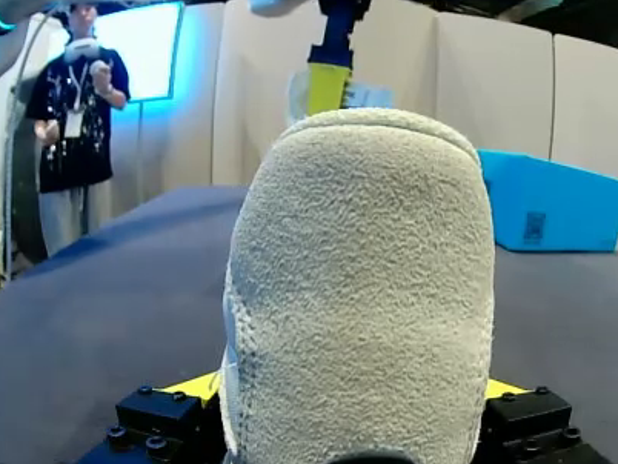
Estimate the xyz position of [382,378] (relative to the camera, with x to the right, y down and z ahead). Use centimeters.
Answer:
(1.5, 3.1, 6.2)

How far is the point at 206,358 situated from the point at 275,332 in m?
0.136

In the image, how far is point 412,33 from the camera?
5.292 feet

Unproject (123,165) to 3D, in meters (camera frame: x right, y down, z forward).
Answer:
(-1.198, -0.441, 1.811)

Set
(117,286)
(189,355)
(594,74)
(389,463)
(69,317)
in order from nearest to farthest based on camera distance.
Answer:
1. (389,463)
2. (189,355)
3. (69,317)
4. (117,286)
5. (594,74)

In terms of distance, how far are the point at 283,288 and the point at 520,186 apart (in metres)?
0.437

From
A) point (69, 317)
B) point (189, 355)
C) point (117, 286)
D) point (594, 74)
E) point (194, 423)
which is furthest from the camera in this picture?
point (594, 74)

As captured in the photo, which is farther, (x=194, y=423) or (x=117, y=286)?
(x=117, y=286)

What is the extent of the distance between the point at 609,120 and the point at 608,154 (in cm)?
22.3

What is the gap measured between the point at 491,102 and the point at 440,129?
206.3 cm

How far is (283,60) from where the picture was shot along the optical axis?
1.623 m

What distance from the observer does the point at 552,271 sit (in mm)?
327

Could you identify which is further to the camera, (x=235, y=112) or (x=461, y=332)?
(x=235, y=112)

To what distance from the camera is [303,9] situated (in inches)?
58.99

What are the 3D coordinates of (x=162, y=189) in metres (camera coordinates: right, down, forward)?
(-0.942, -0.278, 1.912)

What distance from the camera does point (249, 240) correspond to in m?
0.078

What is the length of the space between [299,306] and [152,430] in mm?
56

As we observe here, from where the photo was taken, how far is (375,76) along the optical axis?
5.298 feet

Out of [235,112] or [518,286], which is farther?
[235,112]

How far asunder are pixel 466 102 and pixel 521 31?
67.9 centimetres

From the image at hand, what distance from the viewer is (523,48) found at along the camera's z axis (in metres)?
1.473

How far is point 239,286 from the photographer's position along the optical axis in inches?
3.04

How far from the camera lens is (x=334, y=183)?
0.072 m
